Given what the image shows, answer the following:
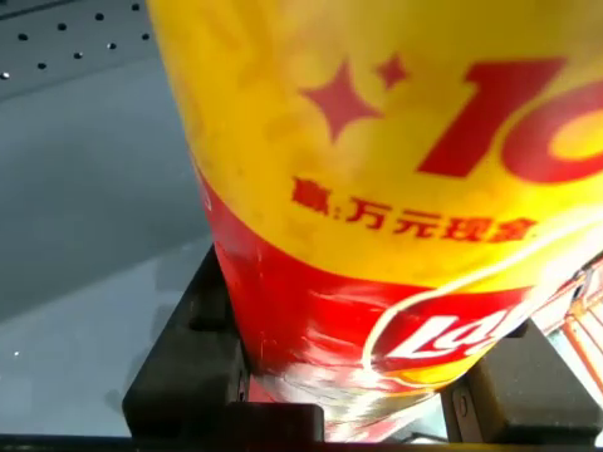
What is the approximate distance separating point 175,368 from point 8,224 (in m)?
0.218

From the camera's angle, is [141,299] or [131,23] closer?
[141,299]

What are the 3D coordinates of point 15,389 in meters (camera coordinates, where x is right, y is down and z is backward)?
(-0.139, 0.080, -0.201)

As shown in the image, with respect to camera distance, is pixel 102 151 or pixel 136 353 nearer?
pixel 136 353

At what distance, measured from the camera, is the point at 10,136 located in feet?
0.841

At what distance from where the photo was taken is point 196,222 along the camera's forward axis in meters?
0.247

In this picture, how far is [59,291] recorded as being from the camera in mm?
222

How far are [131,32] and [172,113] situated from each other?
0.199 feet

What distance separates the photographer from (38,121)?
0.262 metres

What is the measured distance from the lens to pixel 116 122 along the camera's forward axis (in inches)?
10.56

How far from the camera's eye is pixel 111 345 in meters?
0.213

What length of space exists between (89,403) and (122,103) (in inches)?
7.20

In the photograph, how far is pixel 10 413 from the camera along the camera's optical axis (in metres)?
0.196

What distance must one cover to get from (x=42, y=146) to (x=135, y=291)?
0.113 metres

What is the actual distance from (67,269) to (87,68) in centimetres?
13.7

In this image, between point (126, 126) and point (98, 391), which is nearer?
point (98, 391)

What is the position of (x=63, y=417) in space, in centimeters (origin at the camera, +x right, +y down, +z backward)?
(-11.4, 9.2, -19.8)

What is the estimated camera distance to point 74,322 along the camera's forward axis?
8.55 inches

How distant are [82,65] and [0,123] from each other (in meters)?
0.061

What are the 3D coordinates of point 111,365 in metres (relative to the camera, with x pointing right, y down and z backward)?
(-0.097, 0.071, -0.210)

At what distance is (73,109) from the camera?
0.881 ft
